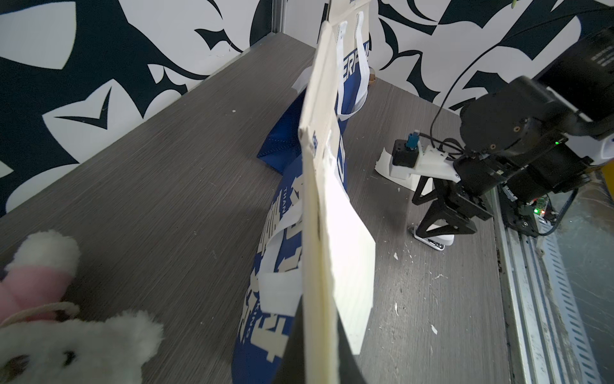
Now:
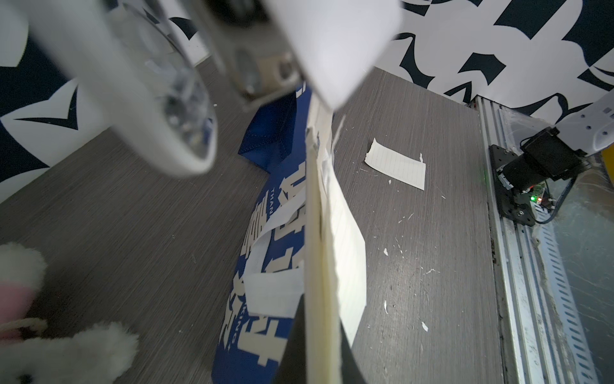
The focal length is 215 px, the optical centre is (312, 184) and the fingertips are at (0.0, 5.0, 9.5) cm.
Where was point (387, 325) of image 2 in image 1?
[398, 326]
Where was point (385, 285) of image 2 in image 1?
[395, 288]
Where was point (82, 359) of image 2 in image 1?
[116, 342]
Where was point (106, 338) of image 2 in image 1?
[134, 324]
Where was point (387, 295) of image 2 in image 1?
[397, 297]
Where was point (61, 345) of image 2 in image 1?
[98, 327]
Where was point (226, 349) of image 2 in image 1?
[241, 343]
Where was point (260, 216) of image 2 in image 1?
[274, 215]
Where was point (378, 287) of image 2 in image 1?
[389, 290]
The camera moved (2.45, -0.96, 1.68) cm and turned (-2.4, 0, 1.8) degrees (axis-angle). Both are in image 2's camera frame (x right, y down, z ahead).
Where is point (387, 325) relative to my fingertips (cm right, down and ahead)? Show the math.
Match in image 1: (398, 326)
Lens distortion: small
Without the rotation = (398, 326) rotated by (2.4, 0, -1.8) degrees = (400, 311)
Shift in y = 311 - 325 = -14 px
Pixels from centre = 311 - 184 = 127 px
Depth = (focal length * move down - pixels from centre * move ahead) / shift = (215 * (-0.96) - 127 * 1.68) / (-14) = (-206.4 - 213.36) / (-14) = -419.76 / (-14) = 30.0 cm
Right of the camera ~ 10.4 cm
Down from the camera ~ 18.5 cm
Offset = (right, down, depth) - fingertips = (10.4, 18.5, 30.0) - (0.0, 5.0, 9.5) = (10.4, 13.5, 20.5) cm
Would closing now pinch that exact spot? no
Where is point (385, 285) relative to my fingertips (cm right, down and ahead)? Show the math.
Match in image 1: (395, 288)
Lens distortion: small, but non-square pixels can throw off triangulation
Depth by eye ~ 32.4 cm
Right of the camera ~ 10.9 cm
Down from the camera ~ 14.3 cm
Offset = (right, down, depth) - fingertips = (10.9, 14.3, 32.4) - (0.0, 5.0, 9.5) = (10.9, 9.3, 22.9) cm
Would closing now pinch that exact spot? no
